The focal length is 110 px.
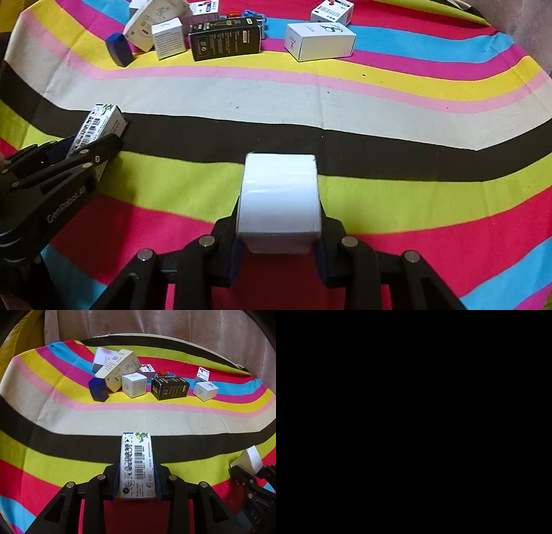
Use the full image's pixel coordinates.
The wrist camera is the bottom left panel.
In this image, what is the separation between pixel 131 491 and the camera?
79 millimetres

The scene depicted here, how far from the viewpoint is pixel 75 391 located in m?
0.20

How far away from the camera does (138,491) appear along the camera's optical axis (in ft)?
0.26

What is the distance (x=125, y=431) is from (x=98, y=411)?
0.07m

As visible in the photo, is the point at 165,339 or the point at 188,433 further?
the point at 165,339

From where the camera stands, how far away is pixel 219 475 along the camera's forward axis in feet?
0.34

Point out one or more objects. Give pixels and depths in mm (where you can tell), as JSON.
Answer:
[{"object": "black carton", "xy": [169, 388], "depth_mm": 200}, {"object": "pink-and-white box", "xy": [101, 359], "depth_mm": 231}, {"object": "small white cube box", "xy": [134, 384], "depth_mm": 198}, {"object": "long cream carton", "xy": [119, 369], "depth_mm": 198}, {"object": "narrow white barcode carton", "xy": [136, 464], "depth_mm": 94}, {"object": "plain white box", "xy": [250, 459]}]

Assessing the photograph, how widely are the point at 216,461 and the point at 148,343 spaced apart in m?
0.38

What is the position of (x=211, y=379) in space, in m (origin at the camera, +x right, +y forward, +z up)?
(0.284, 0.293, 0.182)

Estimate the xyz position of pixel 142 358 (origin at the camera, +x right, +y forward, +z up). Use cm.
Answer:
(2.2, 29.7, 23.0)

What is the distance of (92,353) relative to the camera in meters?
0.26

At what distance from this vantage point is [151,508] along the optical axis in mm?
89

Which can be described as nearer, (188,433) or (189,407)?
(188,433)

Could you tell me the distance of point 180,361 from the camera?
295 mm

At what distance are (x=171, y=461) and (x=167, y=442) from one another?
0.101 feet

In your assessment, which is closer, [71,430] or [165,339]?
[71,430]

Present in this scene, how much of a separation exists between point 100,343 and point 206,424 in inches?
15.94

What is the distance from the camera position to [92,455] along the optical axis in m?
0.13
